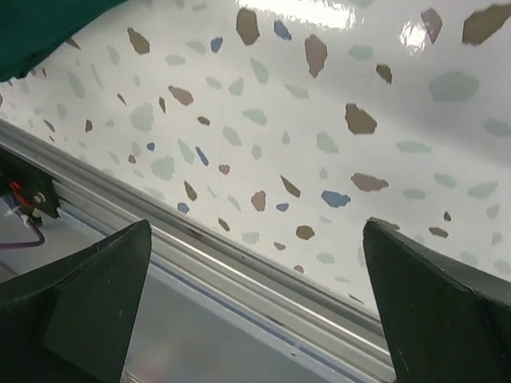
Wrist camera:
> Horizontal alignment with the green cloth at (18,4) requires moving which way, left or right?
left
> Please tell me the depth of the green cloth as seen from the camera. In cm, please. Digits only.
21.7
